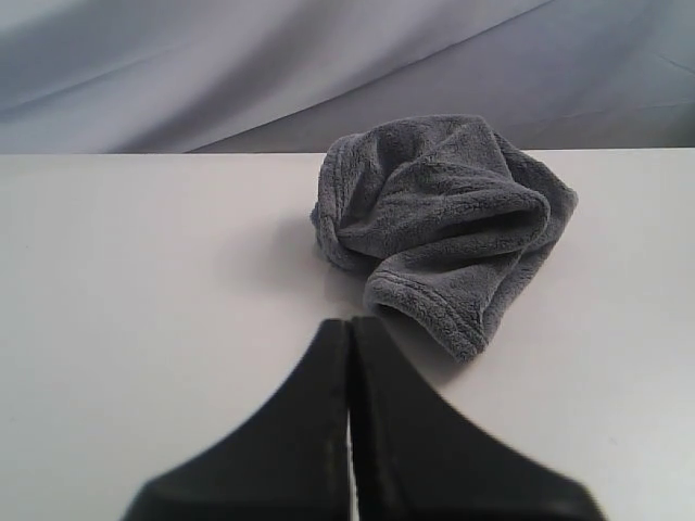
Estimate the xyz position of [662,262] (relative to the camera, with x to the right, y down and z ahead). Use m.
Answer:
(0.277, 0.022, 0.471)

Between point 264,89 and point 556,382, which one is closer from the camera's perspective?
point 556,382

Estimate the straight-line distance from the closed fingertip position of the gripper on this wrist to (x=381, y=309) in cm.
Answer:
30.1

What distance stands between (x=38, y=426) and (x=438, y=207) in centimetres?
29.9

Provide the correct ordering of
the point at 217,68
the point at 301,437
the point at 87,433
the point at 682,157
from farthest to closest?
the point at 217,68, the point at 682,157, the point at 87,433, the point at 301,437

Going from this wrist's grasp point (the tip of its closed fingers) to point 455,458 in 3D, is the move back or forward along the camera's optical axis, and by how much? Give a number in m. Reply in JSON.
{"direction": "back", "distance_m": 0.056}

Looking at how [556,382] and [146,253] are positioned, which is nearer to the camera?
[556,382]

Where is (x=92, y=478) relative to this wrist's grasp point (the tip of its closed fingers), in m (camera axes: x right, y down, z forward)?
(-0.145, 0.105, 0.185)

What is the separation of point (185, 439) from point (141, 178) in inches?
15.38

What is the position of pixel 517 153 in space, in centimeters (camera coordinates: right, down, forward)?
(15.0, -7.2, 46.8)

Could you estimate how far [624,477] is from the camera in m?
0.298

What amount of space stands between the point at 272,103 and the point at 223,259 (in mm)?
677

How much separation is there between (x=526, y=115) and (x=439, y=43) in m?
0.256

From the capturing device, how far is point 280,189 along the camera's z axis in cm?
60.6

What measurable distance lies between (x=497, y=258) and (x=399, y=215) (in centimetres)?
8.0

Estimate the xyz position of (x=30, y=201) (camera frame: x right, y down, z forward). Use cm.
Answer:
(-34.5, -3.8, 59.2)

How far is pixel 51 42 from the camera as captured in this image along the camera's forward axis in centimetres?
99.0

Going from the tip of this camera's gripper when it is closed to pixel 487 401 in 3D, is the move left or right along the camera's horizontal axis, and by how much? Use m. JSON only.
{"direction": "right", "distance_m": 0.089}

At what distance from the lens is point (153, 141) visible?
110.0 cm

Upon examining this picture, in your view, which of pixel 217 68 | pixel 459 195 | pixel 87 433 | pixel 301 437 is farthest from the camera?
pixel 217 68

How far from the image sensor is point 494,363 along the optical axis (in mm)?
372

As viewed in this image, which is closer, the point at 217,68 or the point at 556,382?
the point at 556,382

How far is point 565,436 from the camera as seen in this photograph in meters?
0.321

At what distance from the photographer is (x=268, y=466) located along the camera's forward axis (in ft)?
0.199

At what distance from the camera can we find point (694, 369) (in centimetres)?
36.3

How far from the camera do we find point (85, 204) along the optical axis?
1.910 ft

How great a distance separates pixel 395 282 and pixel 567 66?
0.941m
